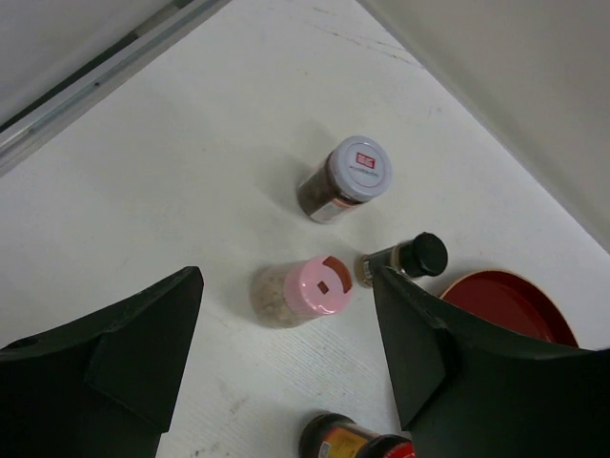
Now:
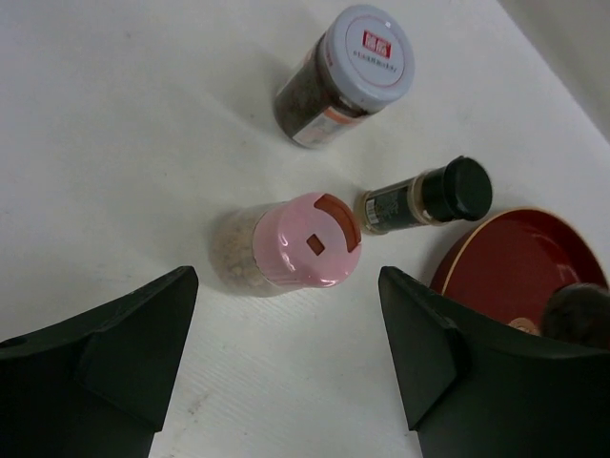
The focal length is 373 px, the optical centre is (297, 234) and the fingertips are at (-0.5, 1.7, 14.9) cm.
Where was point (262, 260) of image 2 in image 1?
[289, 296]
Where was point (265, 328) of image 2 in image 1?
[288, 353]
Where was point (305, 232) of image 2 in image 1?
[317, 279]
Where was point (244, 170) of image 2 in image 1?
[276, 238]
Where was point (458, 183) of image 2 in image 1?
[422, 250]
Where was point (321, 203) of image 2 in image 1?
[327, 262]
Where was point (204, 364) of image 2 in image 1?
[243, 376]
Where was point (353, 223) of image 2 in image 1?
[347, 275]
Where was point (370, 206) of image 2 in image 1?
[366, 266]
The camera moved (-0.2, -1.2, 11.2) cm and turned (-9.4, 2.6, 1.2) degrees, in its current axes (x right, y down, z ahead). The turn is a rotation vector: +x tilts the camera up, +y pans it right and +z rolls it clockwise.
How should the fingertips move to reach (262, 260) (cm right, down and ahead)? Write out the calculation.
Match in image 1: (289, 296)
Lens distortion: small
Without the rotation = (289, 296) rotated by (9.4, -2.6, -1.2) degrees = (273, 235)
Shift in y = 235 - 260 = -25 px
Pixels from centre = 235 - 234 = 1 px
Depth = (focal length × move down - pixels from centre × move ahead) / shift = (373 × (-1.2) - 1 × 11.2) / (-25) = (-447.6 - 11.2) / (-25) = -458.8 / (-25) = 18.4 cm
Right of the camera = (x - centre x) × depth / focal length = (262 - 297) × 18.4 / 373 = -1.7 cm
Down from the camera = (y - centre y) × depth / focal length = (260 - 234) × 18.4 / 373 = 1.3 cm
Offset = (right, down, depth) - fingertips = (-1.7, 1.3, 18.4) - (-0.5, 1.7, 14.9) = (-1.2, -0.4, 3.5) cm
Between the fingers? no
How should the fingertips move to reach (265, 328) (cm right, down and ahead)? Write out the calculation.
Match in image 1: (288, 353)
Lens distortion: small
Without the rotation = (288, 353) rotated by (9.4, -2.6, -1.2) degrees = (273, 289)
Shift in y = 289 - 328 = -39 px
Pixels from centre = 289 - 234 = 55 px
Depth = (focal length × move down - pixels from centre × move ahead) / shift = (373 × (-1.2) - 55 × 11.2) / (-39) = (-447.6 - 616) / (-39) = -1063.6 / (-39) = 27.3 cm
Right of the camera = (x - centre x) × depth / focal length = (265 - 297) × 27.3 / 373 = -2.3 cm
Down from the camera = (y - centre y) × depth / focal length = (328 - 234) × 27.3 / 373 = 6.9 cm
Offset = (right, down, depth) - fingertips = (-2.3, 6.9, 27.3) - (-0.5, 1.7, 14.9) = (-1.8, 5.2, 12.4) cm
Between the fingers? no
